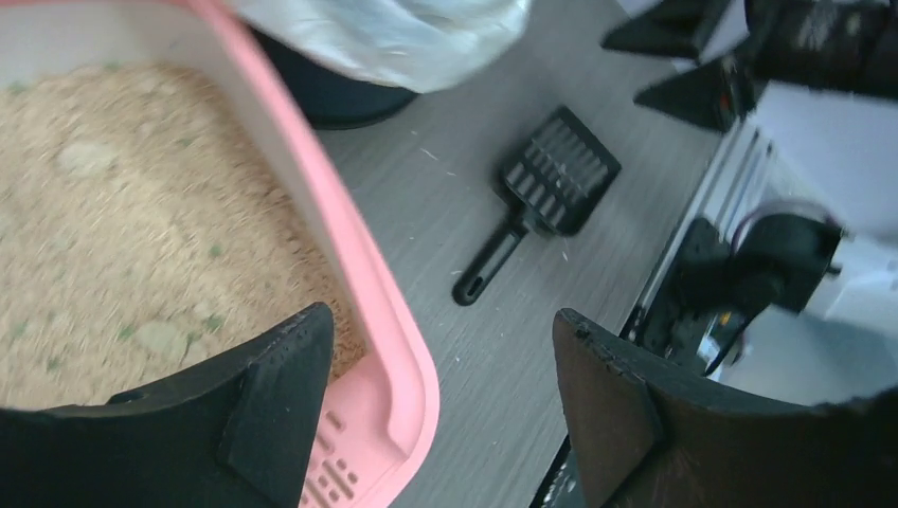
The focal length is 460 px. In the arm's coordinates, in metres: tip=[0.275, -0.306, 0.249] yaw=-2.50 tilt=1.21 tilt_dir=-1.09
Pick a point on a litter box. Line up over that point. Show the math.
Litter box: pixel (60, 36)
Going straight down, the gripper lands at: (332, 360)
Gap right in the picture ≈ -0.189 m
Gap up in the picture ≈ 0.188 m
Picture right, in the arm's axes = (cos(yaw), sin(yaw)) = (cos(-2.50), sin(-2.50)) = (-0.801, -0.598)
Picture up, in the arm's axes = (-sin(yaw), cos(yaw)) = (0.598, -0.801)
Move = gap right × picture right + gap up × picture up = -0.189 × (-0.801, -0.598) + 0.188 × (0.598, -0.801) = (0.264, -0.038) m
New position = tip + move = (0.275, -0.306) + (0.264, -0.038) = (0.539, -0.344) m
Length of the move = √(0.264² + (-0.038)²) = 0.267 m
Lined up before moving (within 0.02 m)? 0.267 ≥ 0.02, so no
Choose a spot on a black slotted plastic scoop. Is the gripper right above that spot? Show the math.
Black slotted plastic scoop: pixel (562, 169)
Going straight down, the gripper lands at: (332, 360)
Gap right in the picture ≈ 0.212 m
Gap up in the picture ≈ 0.194 m
Picture right, in the arm's axes = (cos(yaw), sin(yaw)) = (cos(-2.50), sin(-2.50)) = (-0.801, -0.598)
Picture up, in the arm's axes = (-sin(yaw), cos(yaw)) = (0.598, -0.801)
Move = gap right × picture right + gap up × picture up = 0.212 × (-0.801, -0.598) + 0.194 × (0.598, -0.801) = (-0.054, -0.282) m
New position = tip + move = (0.275, -0.306) + (-0.054, -0.282) = (0.221, -0.588) m
Length of the move = √((-0.054)² + (-0.282)²) = 0.287 m
Lined up (within 0.02 m)? 0.287 ≥ 0.02, so no
